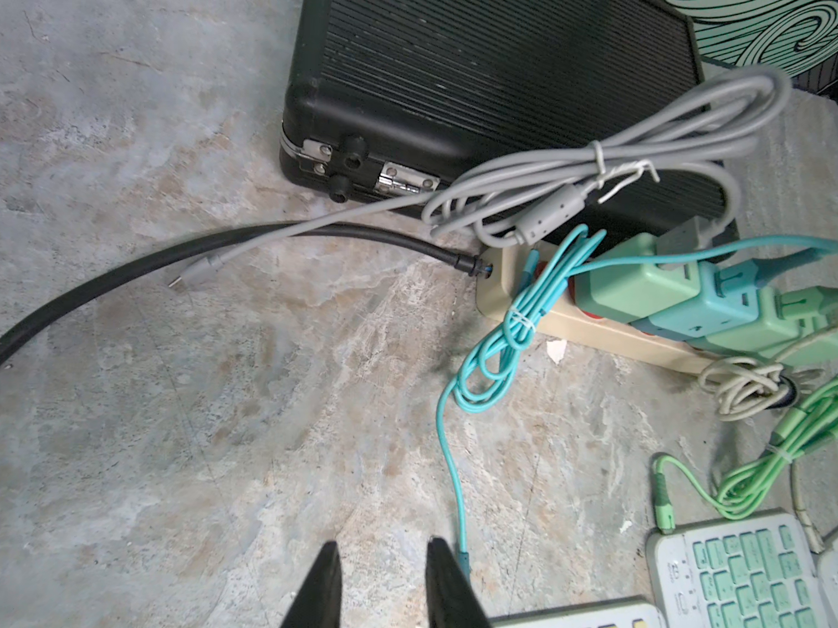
The forward distance from the fingertips along the gripper's pointing direction to the black case near (430,86) is 166 mm.
Along the gripper's pointing direction, the cream power strip near (607,335) lies ahead of the fingertips by 158 mm.
Along its own axes, the gripper should go toward the black case near (430,86) by 24 mm to the right and 110 mm up.
Taken left-right from the claw, the cream power strip near (607,335) is located 147 mm to the right.
